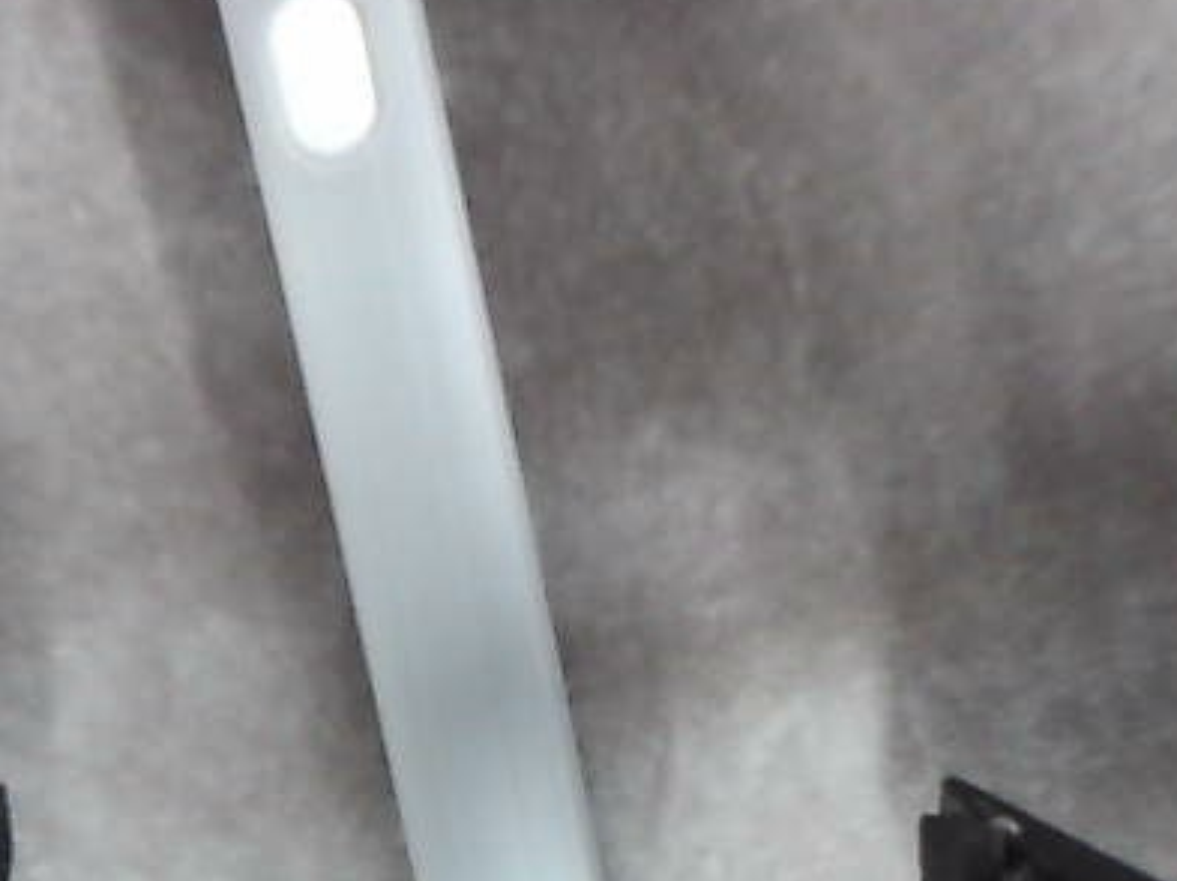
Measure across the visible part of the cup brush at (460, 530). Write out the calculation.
Actual size ≈ 1.9 cm
Edges: (342, 557), (529, 515)
Apparent size = √((529 - 342)² + (557 - 515)²) = 192 px
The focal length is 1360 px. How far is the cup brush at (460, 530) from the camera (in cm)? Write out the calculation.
Depth = focal length · actual size / apparent size = 1360 · 1.9 / 192 = 13.5 cm
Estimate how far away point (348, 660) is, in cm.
14.8
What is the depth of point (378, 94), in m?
0.13
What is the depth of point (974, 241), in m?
0.15
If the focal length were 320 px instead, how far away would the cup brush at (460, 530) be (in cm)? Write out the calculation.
Depth = focal length · actual size / apparent size = 320 · 1.9 / 192 = 3.2 cm
